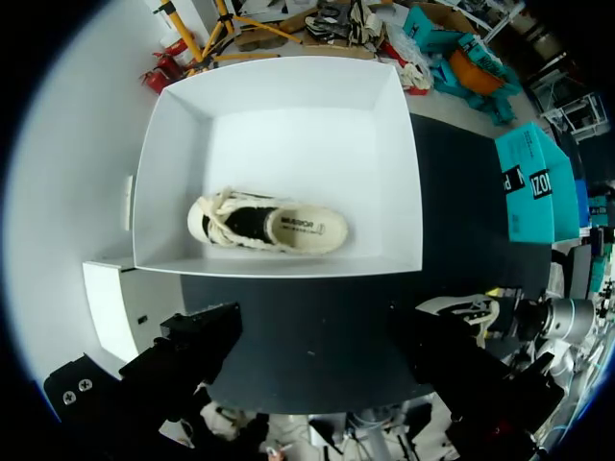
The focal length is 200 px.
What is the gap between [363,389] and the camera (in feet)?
1.139

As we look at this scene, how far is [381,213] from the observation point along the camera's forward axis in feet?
1.122

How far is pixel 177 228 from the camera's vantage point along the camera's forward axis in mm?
314

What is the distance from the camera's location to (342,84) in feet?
0.868

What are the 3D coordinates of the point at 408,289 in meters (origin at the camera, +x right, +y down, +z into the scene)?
(0.181, 0.101, 0.346)

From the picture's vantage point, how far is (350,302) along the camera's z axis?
345 mm

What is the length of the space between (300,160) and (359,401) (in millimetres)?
536

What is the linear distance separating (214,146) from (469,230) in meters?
0.558

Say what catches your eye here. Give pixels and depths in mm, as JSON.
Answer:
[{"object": "white cardboard shoebox", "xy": [280, 81], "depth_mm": 257}]

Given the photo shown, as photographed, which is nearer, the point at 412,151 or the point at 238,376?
the point at 412,151

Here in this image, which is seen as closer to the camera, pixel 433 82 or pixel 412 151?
pixel 412 151

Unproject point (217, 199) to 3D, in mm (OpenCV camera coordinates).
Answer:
(-136, -52, 264)

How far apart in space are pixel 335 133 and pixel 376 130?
7.9 cm

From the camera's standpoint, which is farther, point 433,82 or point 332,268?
point 433,82

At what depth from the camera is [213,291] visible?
1.118ft

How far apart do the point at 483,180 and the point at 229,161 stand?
56.8 cm

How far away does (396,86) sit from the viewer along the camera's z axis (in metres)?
0.213

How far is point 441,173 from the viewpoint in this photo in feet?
1.134
